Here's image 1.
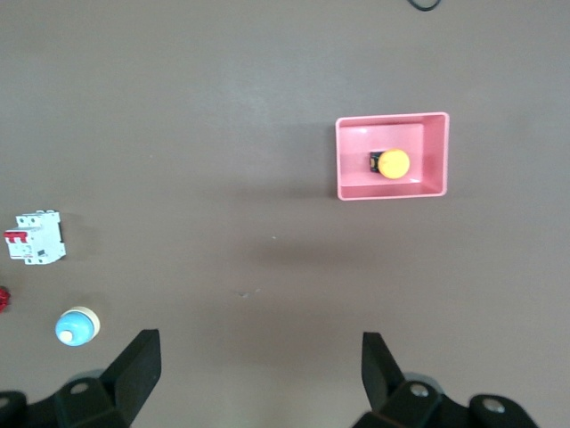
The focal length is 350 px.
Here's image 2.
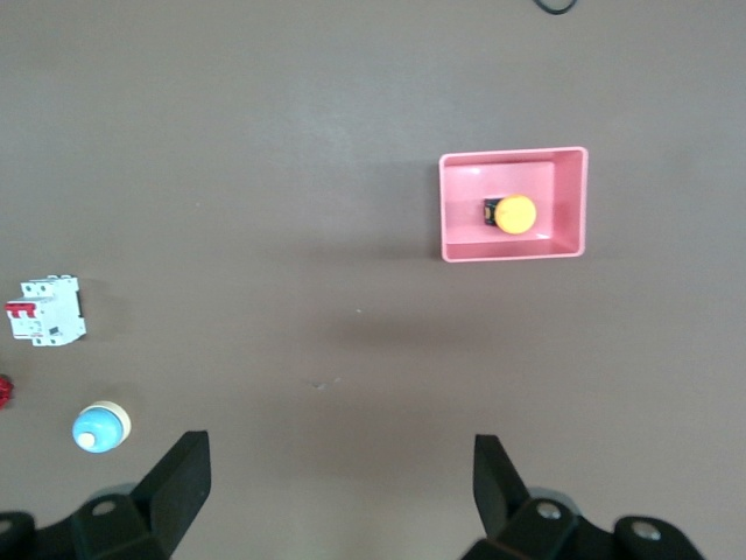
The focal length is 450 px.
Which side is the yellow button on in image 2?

right

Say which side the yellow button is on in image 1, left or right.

right

